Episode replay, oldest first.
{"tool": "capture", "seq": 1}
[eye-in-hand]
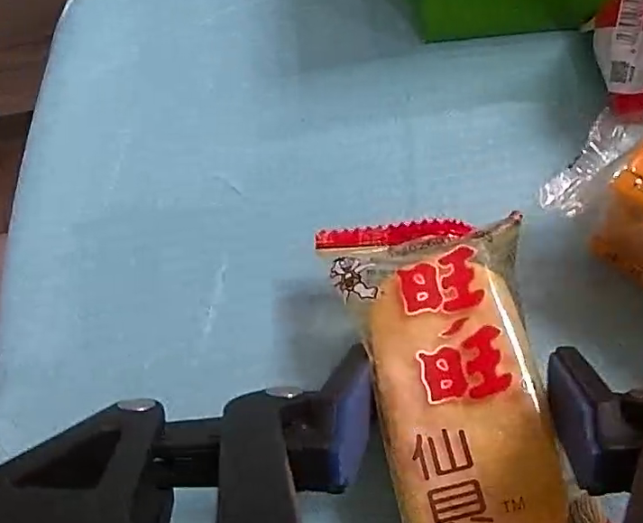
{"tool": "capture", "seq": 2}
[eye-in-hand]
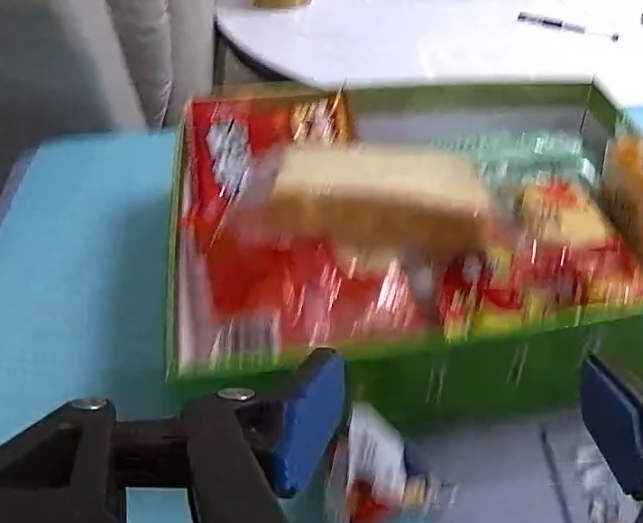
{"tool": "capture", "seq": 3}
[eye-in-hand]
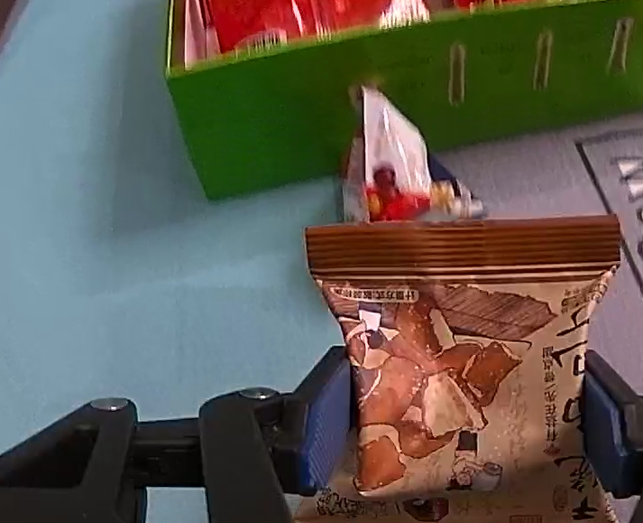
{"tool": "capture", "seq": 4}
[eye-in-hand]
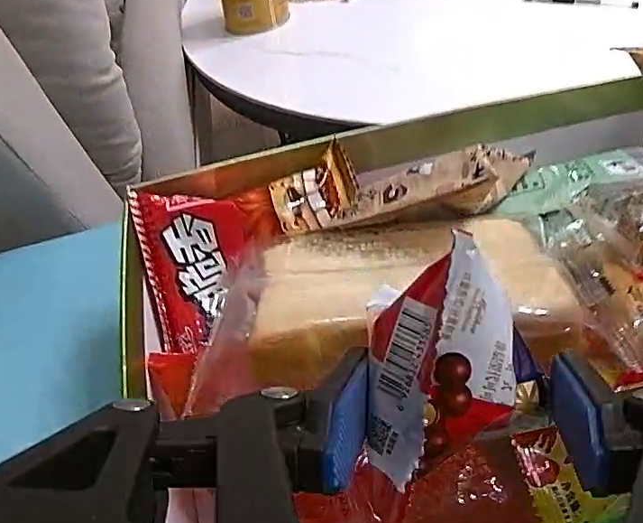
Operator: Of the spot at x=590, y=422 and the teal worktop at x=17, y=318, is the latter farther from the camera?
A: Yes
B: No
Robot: A
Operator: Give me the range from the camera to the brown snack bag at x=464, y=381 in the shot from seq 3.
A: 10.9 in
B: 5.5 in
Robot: B
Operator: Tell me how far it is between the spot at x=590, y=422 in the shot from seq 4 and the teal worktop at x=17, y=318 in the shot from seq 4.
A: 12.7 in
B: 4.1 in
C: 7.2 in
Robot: A
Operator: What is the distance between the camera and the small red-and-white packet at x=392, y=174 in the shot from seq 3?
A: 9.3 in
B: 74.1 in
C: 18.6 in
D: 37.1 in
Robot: A
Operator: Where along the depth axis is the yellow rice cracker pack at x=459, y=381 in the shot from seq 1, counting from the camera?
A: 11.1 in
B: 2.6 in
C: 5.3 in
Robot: C
